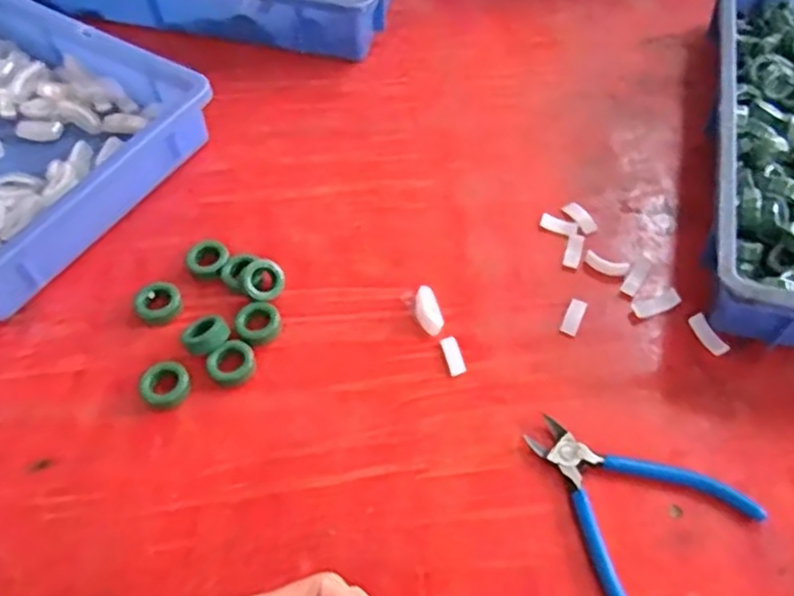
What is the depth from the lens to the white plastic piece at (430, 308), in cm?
52.6
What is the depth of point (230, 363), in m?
0.482
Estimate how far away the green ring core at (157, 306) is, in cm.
51.5
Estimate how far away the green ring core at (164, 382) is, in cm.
47.9
